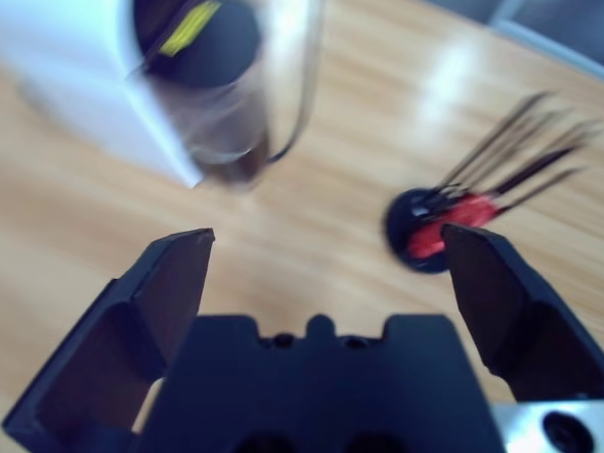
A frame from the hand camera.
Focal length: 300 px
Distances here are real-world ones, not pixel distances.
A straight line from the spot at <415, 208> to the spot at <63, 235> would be 40.9 cm long.
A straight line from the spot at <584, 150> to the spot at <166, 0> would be 53.5 cm long.
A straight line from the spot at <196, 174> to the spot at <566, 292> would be 47.0 cm long.
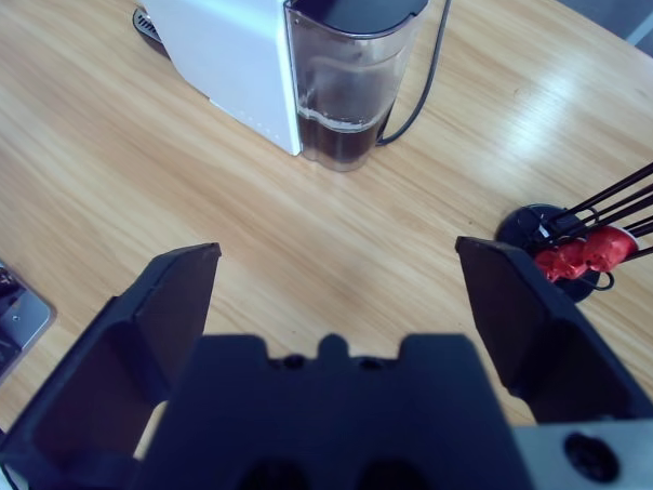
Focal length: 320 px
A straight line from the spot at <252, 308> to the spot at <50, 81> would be 36.8 cm long.
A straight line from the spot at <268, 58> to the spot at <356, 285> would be 20.9 cm long.
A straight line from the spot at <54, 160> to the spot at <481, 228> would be 46.9 cm long.
